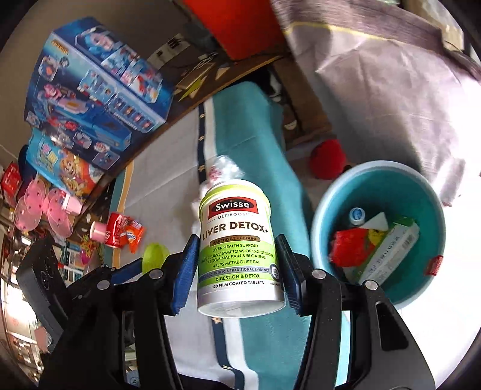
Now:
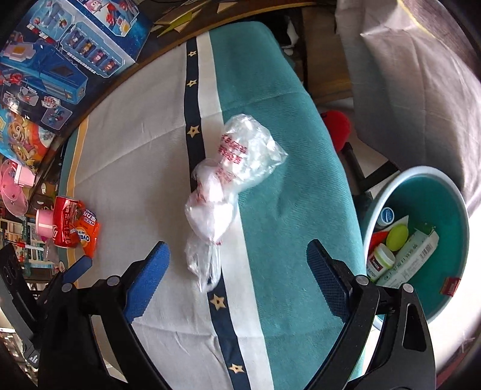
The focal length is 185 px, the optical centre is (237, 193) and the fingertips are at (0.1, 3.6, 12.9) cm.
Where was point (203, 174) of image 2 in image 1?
[203, 192]
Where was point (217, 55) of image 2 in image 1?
[216, 116]
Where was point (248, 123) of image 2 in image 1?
[223, 160]
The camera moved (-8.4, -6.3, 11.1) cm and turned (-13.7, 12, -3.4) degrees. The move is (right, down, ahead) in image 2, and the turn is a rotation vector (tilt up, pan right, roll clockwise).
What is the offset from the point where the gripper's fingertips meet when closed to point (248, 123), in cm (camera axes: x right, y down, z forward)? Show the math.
Match in image 1: (223, 160)
Lens distortion: small
With the camera's turn undone = (223, 160) rotated by (13.7, -12, 3.4) degrees = (184, 107)
Parallax in x = 184 - 248 = -64 px
Pixels from centre = 184 - 237 = -53 px
Depth = (focal length * move right - pixels from centre * move ahead) / parallax = (185 * (-8.4) - (-53) * 11.1) / (-64) = (-1554 - (-588.3)) / (-64) = -965.7 / (-64) = 15.1 cm
Right of the camera: about 0.9 cm
Down from the camera: about -5.9 cm
Offset = (right, down, depth) - fingertips = (0.9, -5.9, 15.1) - (0.1, 3.6, 12.9) = (0.8, -9.5, 2.2) cm
Between the fingers? no
